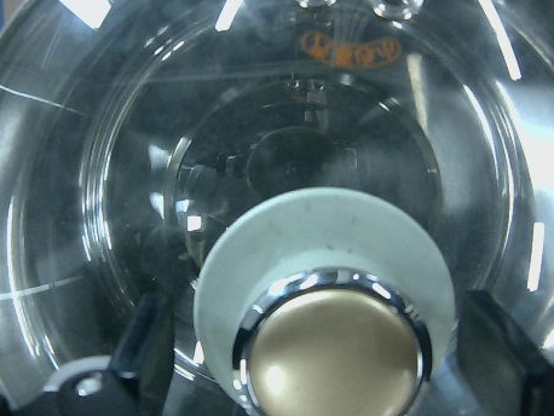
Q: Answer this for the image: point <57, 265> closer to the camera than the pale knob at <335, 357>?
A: no
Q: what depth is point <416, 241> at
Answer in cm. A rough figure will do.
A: The camera sees point <416, 241> at a depth of 14 centimeters.
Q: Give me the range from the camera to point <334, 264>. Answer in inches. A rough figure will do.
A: The depth of point <334, 264> is 5 inches.
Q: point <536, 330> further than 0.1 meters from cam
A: yes
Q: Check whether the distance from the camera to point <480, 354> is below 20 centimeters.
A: yes
